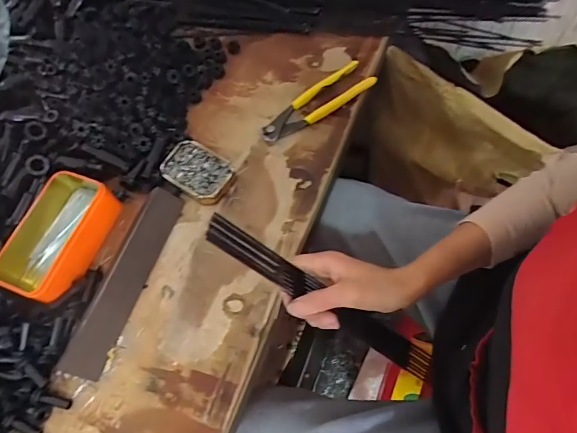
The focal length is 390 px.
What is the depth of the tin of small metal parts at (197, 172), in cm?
49.3
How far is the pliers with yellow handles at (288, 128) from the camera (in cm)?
52.1
